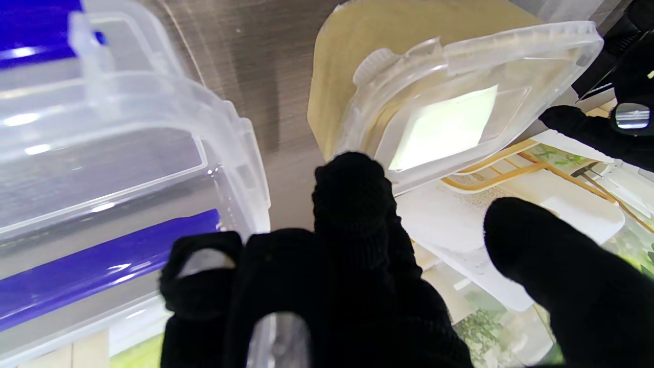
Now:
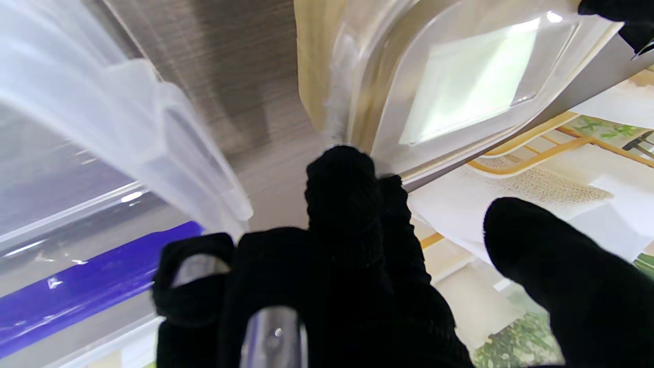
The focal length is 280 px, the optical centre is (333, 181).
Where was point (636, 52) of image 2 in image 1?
[580, 97]
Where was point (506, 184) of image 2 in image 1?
[471, 199]
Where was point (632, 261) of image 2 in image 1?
hidden
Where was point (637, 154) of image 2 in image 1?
[582, 180]
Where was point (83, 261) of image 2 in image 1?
[116, 238]
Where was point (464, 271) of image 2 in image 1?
[430, 272]
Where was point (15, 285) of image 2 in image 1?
[57, 255]
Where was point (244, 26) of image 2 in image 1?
[275, 67]
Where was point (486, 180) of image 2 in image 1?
[454, 194]
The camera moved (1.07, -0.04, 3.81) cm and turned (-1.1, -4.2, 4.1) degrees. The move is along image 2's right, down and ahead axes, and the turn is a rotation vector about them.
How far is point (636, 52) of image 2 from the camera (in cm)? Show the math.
Match in image 1: (580, 97)
Lens distortion: too large to triangulate
Depth by eye ≈ 29.7 cm
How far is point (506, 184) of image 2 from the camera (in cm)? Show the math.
Match in image 1: (471, 199)
Lens distortion: small
Corrected for the turn = (471, 199) rotated by (1.1, 4.2, -4.1) degrees = (498, 183)
Parallax in x = 498 − 506 = -8 px, too small to triangulate
Depth by eye ≈ 38.9 cm
